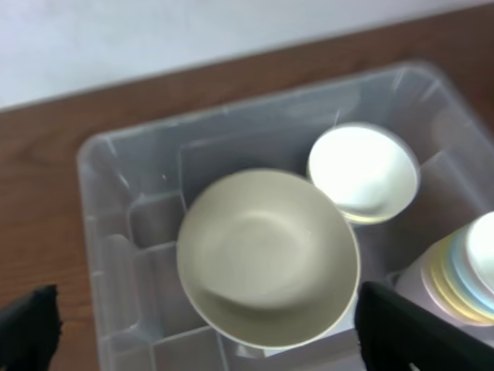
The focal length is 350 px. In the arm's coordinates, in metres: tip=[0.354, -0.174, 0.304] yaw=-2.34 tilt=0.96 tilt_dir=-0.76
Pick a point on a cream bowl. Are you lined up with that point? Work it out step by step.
Cream bowl: at (267, 252)
Going straight down, the gripper lands at: (203, 353)
Error right in the image ≈ 0.067 m
Error up in the image ≈ 0.094 m
Image right, in the arm's axes = (cos(yaw), sin(yaw)) = (cos(-2.34), sin(-2.34)) = (-0.696, -0.718)
Image up, in the arm's axes = (-sin(yaw), cos(yaw)) = (0.718, -0.696)
Move = error right · image right + error up · image up = 0.067 · (-0.696, -0.718) + 0.094 · (0.718, -0.696) = (0.021, -0.114) m
Goal = tip + move = (0.354, -0.174) + (0.021, -0.114) = (0.375, -0.288) m
Distance to move = √(0.021² + (-0.114)²) = 0.116 m
Lined up (within 0.02 m)? 0.116 ≥ 0.02, so no
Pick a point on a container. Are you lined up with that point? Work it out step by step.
Container: at (112, 200)
Going straight down, the gripper lands at: (203, 353)
Error right in the image ≈ -0.100 m
Error up in the image ≈ 0.147 m
Image right, in the arm's axes = (cos(yaw), sin(yaw)) = (cos(-2.34), sin(-2.34)) = (-0.696, -0.718)
Image up, in the arm's axes = (-sin(yaw), cos(yaw)) = (0.718, -0.696)
Move = error right · image right + error up · image up = -0.100 · (-0.696, -0.718) + 0.147 · (0.718, -0.696) = (0.175, -0.031) m
Goal = tip + move = (0.354, -0.174) + (0.175, -0.031) = (0.529, -0.205) m
Distance to move = √(0.175² + (-0.031)²) = 0.178 m
Lined up (within 0.02 m)? 0.178 ≥ 0.02, so no
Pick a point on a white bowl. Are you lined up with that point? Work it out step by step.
White bowl: at (360, 169)
Going straight down, the gripper lands at: (203, 353)
Error right in the image ≈ 0.181 m
Error up in the image ≈ 0.189 m
Image right, in the arm's axes = (cos(yaw), sin(yaw)) = (cos(-2.34), sin(-2.34)) = (-0.696, -0.718)
Image up, in the arm's axes = (-sin(yaw), cos(yaw)) = (0.718, -0.696)
Move = error right · image right + error up · image up = 0.181 · (-0.696, -0.718) + 0.189 · (0.718, -0.696) = (0.010, -0.262) m
Goal = tip + move = (0.354, -0.174) + (0.010, -0.262) = (0.364, -0.436) m
Distance to move = √(0.010² + (-0.262)²) = 0.262 m
Lined up (within 0.02 m)? 0.262 ≥ 0.02, so no
